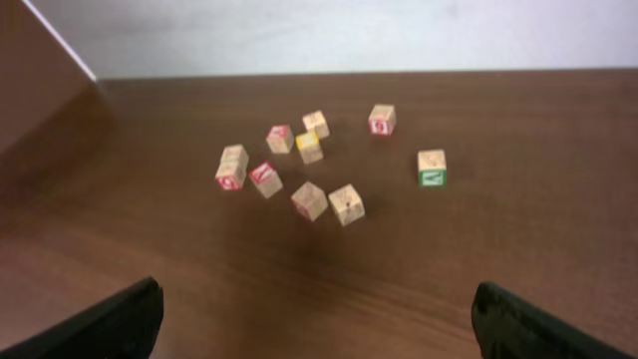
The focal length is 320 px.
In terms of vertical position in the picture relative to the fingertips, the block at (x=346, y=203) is further up.
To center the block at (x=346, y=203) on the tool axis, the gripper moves 3.3 centimetres right and 10.9 centimetres down.
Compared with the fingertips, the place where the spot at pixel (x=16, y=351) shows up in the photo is lower.
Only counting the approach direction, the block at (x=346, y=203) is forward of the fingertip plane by 25.3 centimetres.
